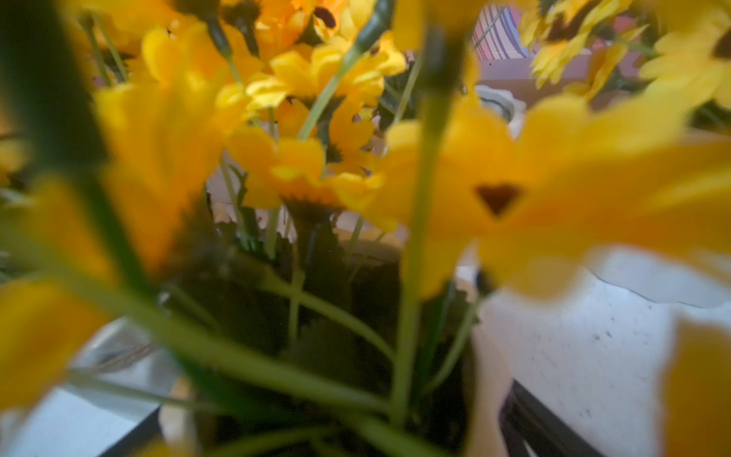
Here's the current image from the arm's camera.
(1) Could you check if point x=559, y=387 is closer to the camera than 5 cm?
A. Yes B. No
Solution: B
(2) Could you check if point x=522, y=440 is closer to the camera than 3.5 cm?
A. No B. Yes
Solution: A
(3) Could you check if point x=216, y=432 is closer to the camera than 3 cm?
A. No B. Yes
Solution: A
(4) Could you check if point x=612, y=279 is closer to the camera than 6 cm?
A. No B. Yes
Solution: A
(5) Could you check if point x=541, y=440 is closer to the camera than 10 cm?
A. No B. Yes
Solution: B
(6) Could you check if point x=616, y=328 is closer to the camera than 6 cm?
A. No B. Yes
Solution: A
